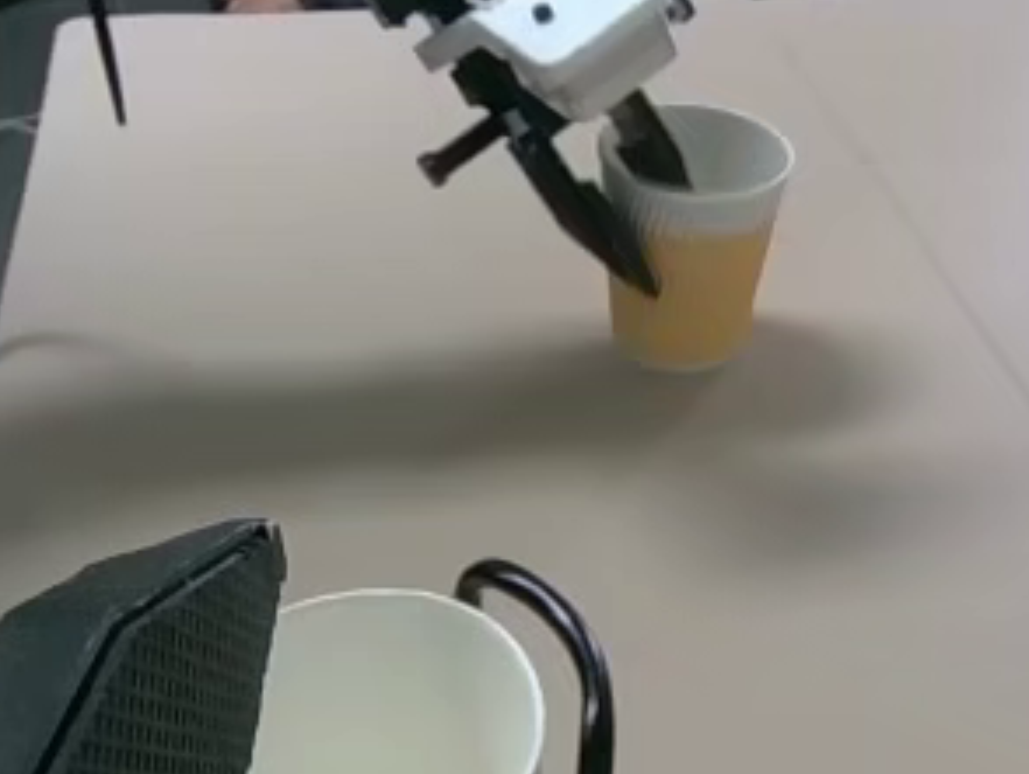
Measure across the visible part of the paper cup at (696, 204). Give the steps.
True span ≈ 9.9 cm
Opposite edges: (696, 106), (696, 369)
Span in pixels = 369 − 106 = 263 px
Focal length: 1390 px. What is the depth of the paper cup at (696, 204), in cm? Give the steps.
Distance from the camera = focal length × true span ÷ span in pixels = 1390 × 9.9 ÷ 263 = 52.3 cm
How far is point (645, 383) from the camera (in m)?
0.525
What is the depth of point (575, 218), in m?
0.480
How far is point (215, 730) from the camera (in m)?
0.087
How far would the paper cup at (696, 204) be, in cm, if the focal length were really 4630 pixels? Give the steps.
Distance from the camera = focal length × true span ÷ span in pixels = 4630 × 9.9 ÷ 263 = 174.3 cm
